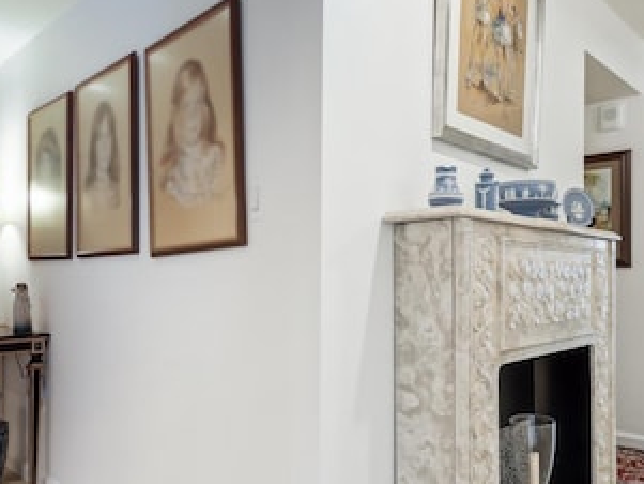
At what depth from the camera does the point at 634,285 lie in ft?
11.7

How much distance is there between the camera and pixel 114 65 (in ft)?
8.30

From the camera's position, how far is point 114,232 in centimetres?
247

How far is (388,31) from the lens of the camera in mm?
1818

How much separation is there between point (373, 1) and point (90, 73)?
1539mm

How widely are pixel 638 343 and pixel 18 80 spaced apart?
13.0ft

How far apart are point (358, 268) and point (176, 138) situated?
0.91m

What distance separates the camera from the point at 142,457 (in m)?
2.22

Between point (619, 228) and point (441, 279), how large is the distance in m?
2.57

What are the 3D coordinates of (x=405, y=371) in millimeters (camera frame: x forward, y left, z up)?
(1713, -252, -387)

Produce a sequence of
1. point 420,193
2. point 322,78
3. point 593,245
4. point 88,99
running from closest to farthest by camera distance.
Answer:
point 322,78 < point 420,193 < point 593,245 < point 88,99

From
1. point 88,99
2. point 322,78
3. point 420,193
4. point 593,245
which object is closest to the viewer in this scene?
point 322,78

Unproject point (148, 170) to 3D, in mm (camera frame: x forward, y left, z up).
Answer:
(2311, 659, 269)

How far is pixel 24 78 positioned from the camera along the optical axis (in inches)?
133

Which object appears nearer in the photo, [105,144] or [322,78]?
[322,78]

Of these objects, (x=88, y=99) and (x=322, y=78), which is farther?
(x=88, y=99)

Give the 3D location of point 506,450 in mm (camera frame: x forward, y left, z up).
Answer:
(2047, -668, -756)

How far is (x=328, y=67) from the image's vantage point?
1.62 meters

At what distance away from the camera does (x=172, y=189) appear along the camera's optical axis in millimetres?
2147

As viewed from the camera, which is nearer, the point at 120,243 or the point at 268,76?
the point at 268,76

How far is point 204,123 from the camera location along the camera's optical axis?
201 cm

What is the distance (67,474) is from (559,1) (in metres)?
3.18

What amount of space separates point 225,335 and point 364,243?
1.81 feet
